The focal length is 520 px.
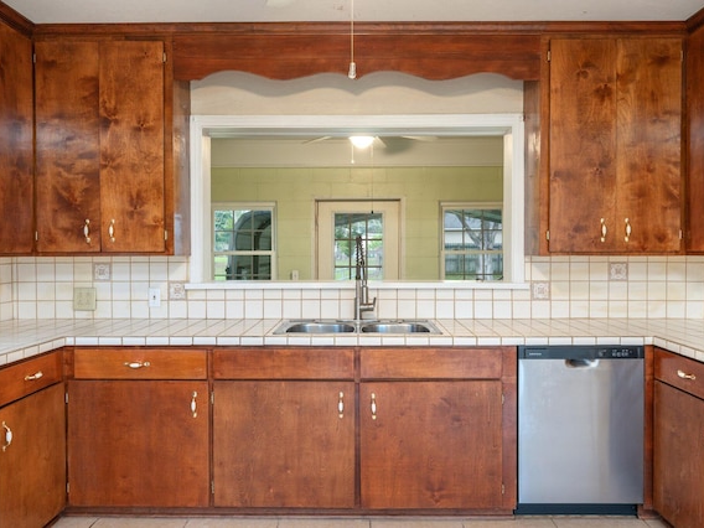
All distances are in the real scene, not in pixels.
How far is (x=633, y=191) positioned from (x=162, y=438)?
7.80 feet

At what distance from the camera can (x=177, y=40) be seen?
96.2 inches

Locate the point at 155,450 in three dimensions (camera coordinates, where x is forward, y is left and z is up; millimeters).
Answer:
(2223, 836, -794)

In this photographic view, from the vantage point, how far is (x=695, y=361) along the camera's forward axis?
1941 mm

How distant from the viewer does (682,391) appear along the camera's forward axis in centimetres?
202

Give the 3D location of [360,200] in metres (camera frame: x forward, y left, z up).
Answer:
(5.13, -0.08, 0.63)

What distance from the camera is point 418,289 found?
276 centimetres

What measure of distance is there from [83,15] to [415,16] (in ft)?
4.90

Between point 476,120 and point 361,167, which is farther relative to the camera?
point 361,167

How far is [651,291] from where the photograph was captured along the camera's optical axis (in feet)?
8.99

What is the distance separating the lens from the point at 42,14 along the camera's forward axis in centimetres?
234

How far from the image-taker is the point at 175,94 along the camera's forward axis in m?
2.48

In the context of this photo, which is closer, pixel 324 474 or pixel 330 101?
pixel 324 474

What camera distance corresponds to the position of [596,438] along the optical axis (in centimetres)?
220

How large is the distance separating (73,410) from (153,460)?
1.30 ft

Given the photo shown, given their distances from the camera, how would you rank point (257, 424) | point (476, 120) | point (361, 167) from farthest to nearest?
point (361, 167)
point (476, 120)
point (257, 424)

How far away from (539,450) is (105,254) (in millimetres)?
2141

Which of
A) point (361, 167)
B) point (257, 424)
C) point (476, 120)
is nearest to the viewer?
point (257, 424)

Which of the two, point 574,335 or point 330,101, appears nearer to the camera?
point 574,335

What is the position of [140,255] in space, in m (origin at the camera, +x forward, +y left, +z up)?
(2.56, 1.04, 0.04)

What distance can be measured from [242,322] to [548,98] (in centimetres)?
181

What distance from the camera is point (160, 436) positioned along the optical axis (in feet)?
7.29

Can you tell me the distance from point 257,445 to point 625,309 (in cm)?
198
